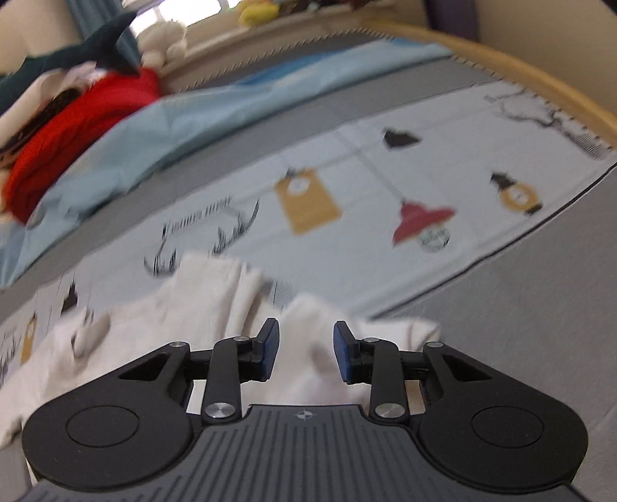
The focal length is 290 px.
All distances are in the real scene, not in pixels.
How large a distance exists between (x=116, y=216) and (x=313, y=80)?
52.1 cm

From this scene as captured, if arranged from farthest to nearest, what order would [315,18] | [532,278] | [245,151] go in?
[315,18]
[245,151]
[532,278]

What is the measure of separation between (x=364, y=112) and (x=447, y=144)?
0.174 m

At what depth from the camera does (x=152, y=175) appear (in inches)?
21.74

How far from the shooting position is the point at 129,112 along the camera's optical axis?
55.0 centimetres

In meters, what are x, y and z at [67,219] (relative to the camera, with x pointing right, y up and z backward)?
(-0.614, 0.102, -0.553)

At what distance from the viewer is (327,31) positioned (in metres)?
0.924

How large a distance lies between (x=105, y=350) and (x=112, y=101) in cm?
60.3

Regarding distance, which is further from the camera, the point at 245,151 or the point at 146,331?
the point at 245,151

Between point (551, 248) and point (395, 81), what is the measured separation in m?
0.486

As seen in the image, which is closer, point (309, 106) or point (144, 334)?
point (144, 334)

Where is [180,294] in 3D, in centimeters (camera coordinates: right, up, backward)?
(-14.8, -4.1, -31.6)

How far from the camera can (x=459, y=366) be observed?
7.5 centimetres

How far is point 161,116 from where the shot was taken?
1.691 ft

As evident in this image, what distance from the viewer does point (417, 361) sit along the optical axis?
0.277 ft

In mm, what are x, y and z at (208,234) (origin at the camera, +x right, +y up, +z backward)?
(-130, 34, -372)

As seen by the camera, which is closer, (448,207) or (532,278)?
(532,278)

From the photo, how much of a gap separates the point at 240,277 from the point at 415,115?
380 millimetres

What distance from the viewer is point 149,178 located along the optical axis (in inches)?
21.65

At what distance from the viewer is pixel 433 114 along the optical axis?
40.9 cm

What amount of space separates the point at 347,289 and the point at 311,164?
216mm

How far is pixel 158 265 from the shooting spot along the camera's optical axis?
36.4 cm

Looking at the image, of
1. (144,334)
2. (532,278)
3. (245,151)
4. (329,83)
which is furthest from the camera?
(329,83)
